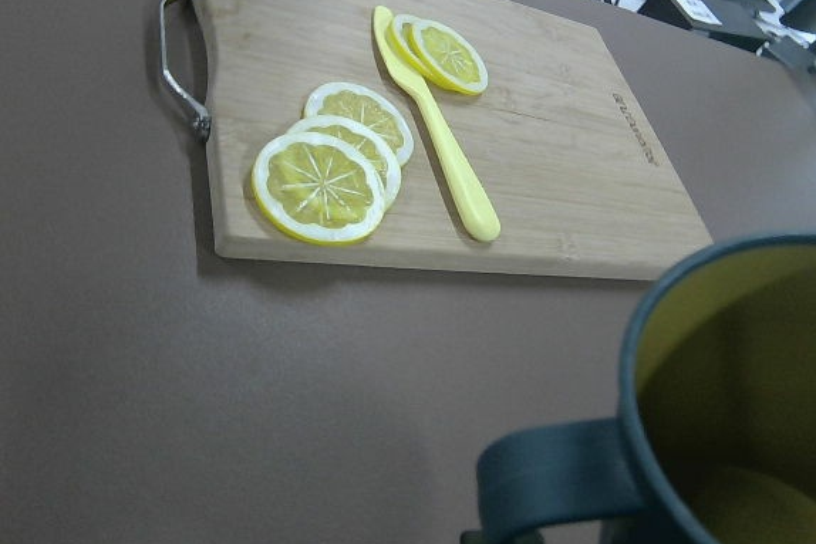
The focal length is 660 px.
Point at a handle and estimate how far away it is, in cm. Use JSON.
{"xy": [550, 473], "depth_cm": 11.6}
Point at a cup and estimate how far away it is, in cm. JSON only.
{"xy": [757, 433], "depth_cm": 16.5}
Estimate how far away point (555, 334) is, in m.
0.341
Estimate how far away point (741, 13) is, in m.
1.029
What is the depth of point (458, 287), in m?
0.325
